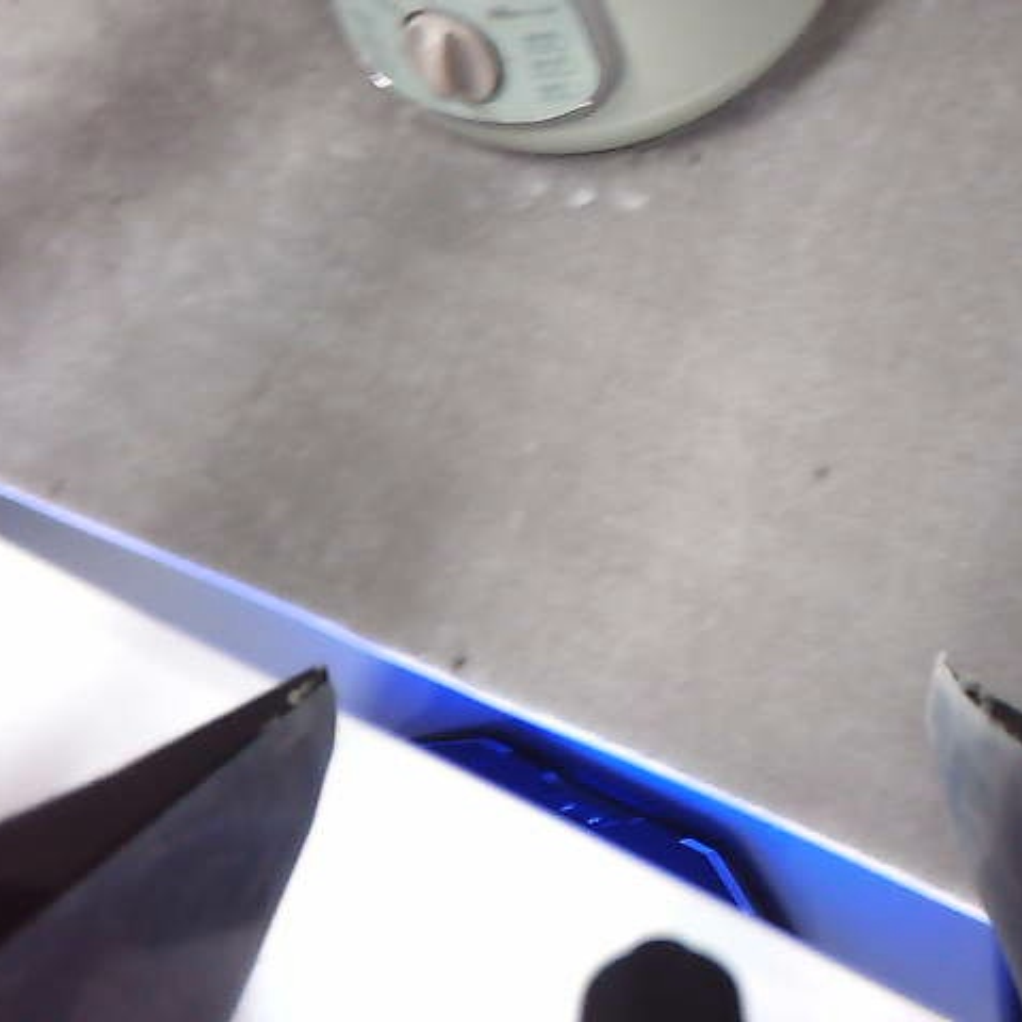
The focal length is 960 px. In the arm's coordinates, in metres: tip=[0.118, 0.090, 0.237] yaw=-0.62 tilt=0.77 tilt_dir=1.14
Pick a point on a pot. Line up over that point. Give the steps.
Pot: at (592, 64)
Spot straight below the gripper: (753, 816)
Error right in the picture ≈ -0.048 m
Error up in the picture ≈ 0.269 m
Picture right, in the arm's axes = (cos(yaw), sin(yaw)) = (cos(-0.62), sin(-0.62)) = (0.814, -0.581)
Picture up, in the arm's axes = (-sin(yaw), cos(yaw)) = (0.581, 0.814)
Move = error right × picture right + error up × picture up = -0.048 × (0.814, -0.581) + 0.269 × (0.581, 0.814) = (0.117, 0.247) m
Target = tip + move = (0.118, 0.090) + (0.117, 0.247) = (0.235, 0.337) m
Distance to move = √(0.117² + 0.247²) = 0.273 m
Lined up before the move (within 0.02 m)? 0.273 ≥ 0.02, so no
